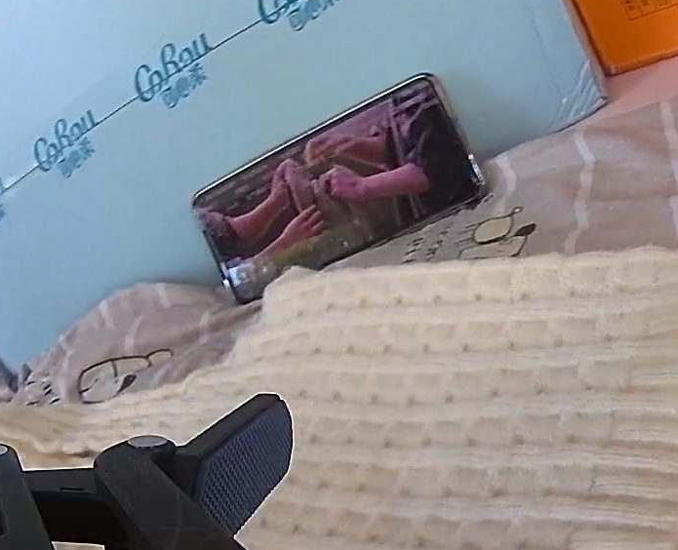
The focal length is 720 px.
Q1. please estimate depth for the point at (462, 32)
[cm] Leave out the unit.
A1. 37.9

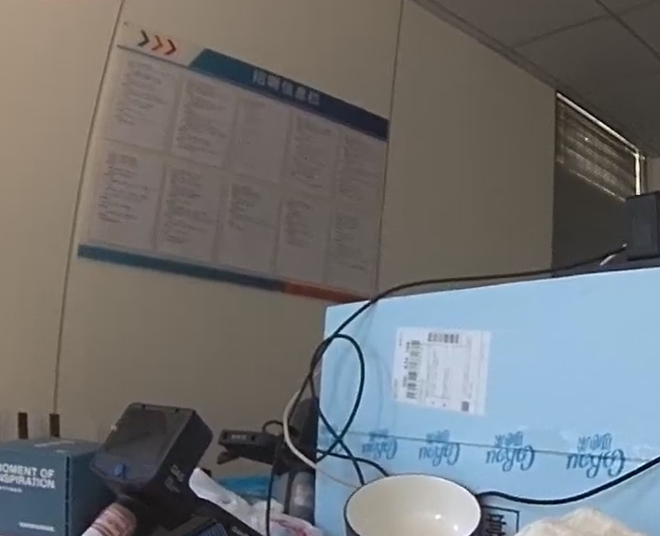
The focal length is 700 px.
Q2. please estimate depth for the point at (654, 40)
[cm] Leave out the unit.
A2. 296.7

